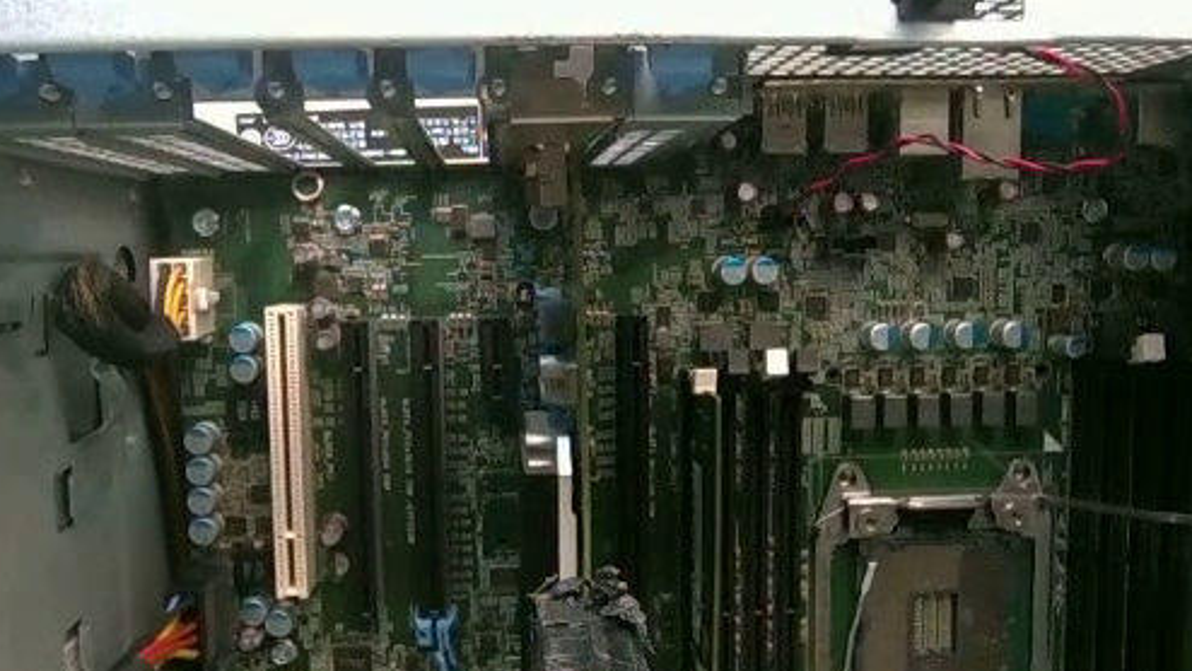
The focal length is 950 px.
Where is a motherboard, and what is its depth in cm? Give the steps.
Pixel: (751, 382)
Edge pixels: (185, 396), (1073, 425)
Apparent size = sqrt((1073 - 185)^2 + (425 - 396)^2) = 888 px
True size ≈ 27.8 cm
Distance = focal length * true size / apparent size = 950 * 27.8 / 888 = 29.7 cm
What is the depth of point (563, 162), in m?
0.222
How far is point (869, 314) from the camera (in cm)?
29.5
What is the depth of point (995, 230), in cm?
29.4
